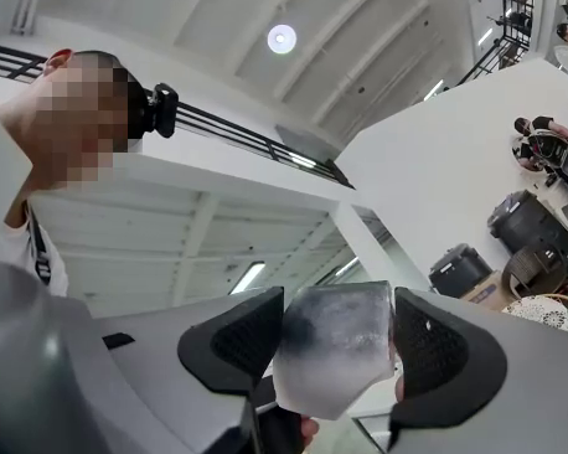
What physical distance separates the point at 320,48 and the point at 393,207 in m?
4.442

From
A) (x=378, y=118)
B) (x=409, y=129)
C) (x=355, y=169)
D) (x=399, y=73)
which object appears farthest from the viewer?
(x=378, y=118)

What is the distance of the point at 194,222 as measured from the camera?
1.892 meters

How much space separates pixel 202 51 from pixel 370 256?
5025 mm

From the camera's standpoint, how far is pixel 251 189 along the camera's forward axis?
153.0cm

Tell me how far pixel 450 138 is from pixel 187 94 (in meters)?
3.942

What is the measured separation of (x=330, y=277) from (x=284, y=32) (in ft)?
19.189

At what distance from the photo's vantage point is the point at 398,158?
7.856 feet

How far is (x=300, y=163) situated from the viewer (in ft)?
9.695

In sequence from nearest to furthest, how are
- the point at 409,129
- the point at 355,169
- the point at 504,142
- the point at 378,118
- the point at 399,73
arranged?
1. the point at 504,142
2. the point at 409,129
3. the point at 355,169
4. the point at 399,73
5. the point at 378,118

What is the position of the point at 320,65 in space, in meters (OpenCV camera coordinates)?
(0.739, -4.326, 3.871)

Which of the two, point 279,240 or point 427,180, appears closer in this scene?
point 427,180

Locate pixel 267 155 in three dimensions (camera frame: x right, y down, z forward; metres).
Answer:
(-0.244, -0.916, 2.367)

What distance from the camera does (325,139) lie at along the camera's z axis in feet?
15.539

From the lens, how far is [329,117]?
16.970 feet

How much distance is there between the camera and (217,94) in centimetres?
289.4

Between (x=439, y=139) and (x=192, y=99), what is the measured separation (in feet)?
12.175

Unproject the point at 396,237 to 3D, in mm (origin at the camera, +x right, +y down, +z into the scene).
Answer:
(1633, 198, 2442)

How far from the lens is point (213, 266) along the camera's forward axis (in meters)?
2.771

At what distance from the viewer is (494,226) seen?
1.065 m

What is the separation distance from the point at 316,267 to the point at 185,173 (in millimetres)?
4063

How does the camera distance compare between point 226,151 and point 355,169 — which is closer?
point 226,151

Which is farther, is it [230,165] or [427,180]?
[427,180]
